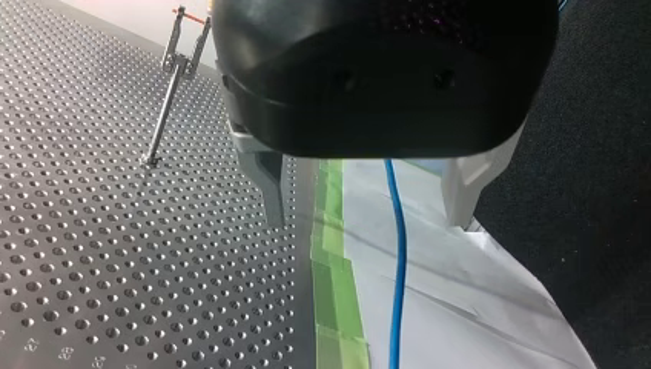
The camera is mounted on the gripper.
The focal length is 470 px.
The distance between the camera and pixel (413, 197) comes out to 0.810 metres.
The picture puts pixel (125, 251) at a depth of 0.387 metres.
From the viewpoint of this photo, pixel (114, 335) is 0.322 metres away.
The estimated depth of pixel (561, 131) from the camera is 0.762 metres.
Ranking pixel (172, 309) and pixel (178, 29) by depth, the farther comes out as pixel (178, 29).
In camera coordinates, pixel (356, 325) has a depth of 0.445 metres.
